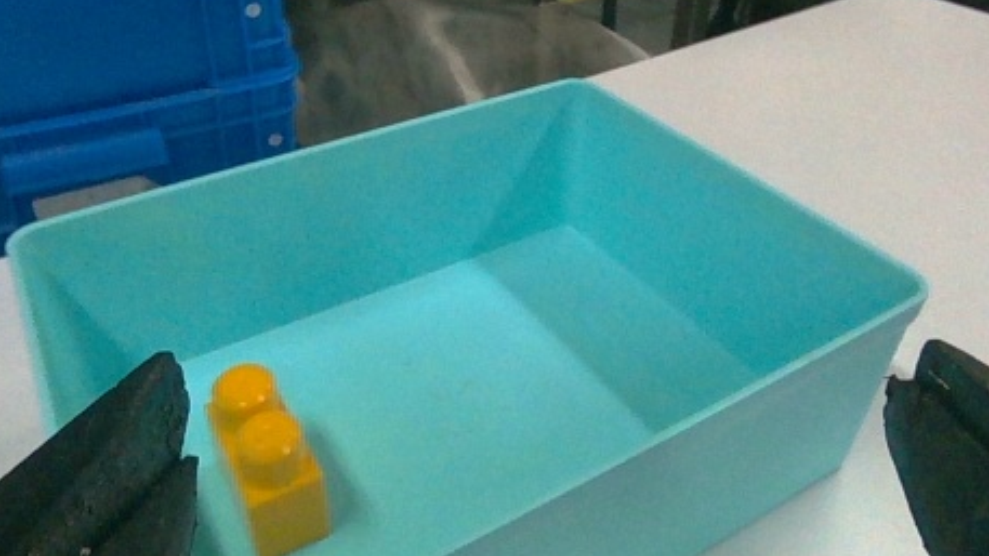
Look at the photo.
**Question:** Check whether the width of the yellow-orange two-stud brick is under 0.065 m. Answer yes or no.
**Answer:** Yes.

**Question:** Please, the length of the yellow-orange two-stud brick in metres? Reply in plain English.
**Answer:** The actual length of the yellow-orange two-stud brick is close to 0.077 m.

